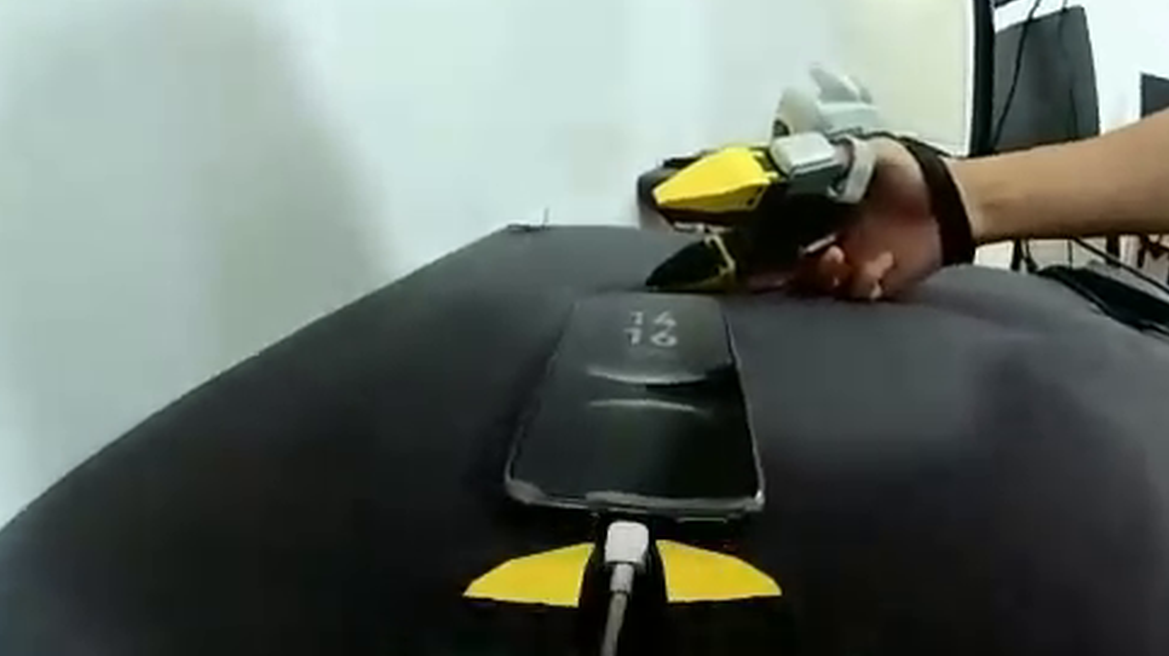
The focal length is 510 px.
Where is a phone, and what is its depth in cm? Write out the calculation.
Position in the image: (640, 403)
Edges: (532, 398), (747, 410)
Size in the image = sqrt((747 - 532)**2 + (410 - 398)**2) = 215 px
Physical size ~ 7.7 cm
Distance = focal length * physical size / size in the image = 510 * 7.7 / 215 = 18.3 cm
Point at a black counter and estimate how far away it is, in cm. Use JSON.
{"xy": [245, 487], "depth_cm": 13.2}
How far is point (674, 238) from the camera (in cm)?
43.8
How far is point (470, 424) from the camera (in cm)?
17.6
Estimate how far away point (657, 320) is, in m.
0.240
